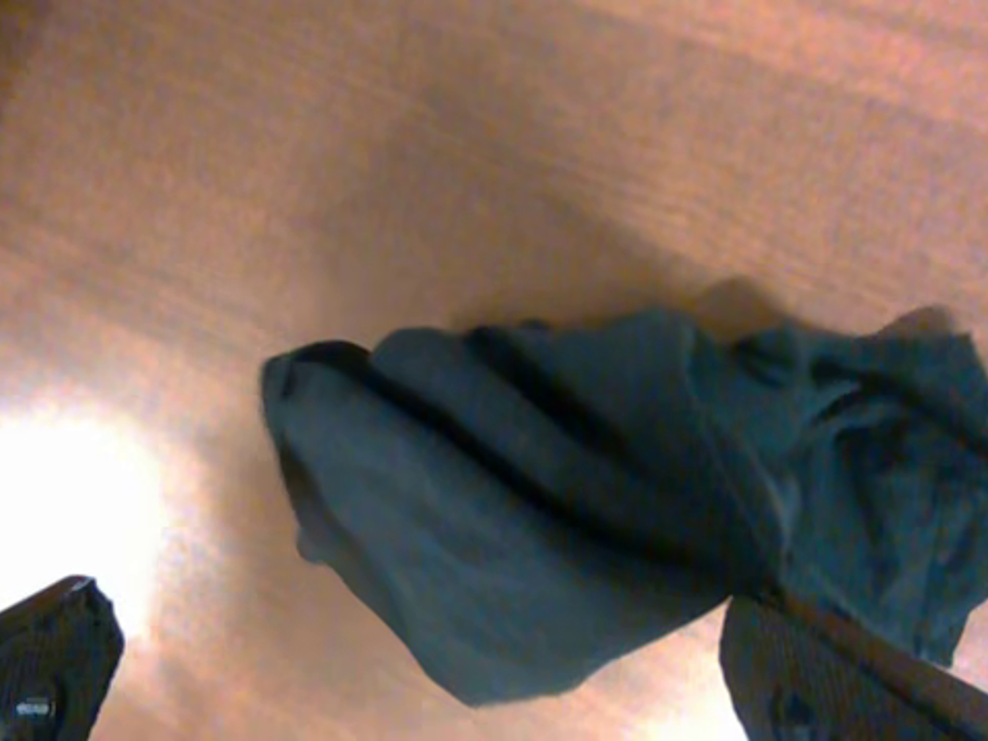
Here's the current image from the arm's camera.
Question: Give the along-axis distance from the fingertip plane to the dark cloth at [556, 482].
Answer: That'd be 7.3 in.

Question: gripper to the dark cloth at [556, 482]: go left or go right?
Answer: The answer is right.

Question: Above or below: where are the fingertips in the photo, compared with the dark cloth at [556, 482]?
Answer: The fingertips appear below the dark cloth at [556, 482] in the photo.

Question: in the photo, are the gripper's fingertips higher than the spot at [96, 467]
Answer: No.

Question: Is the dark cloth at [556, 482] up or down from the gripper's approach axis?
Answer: Move down.

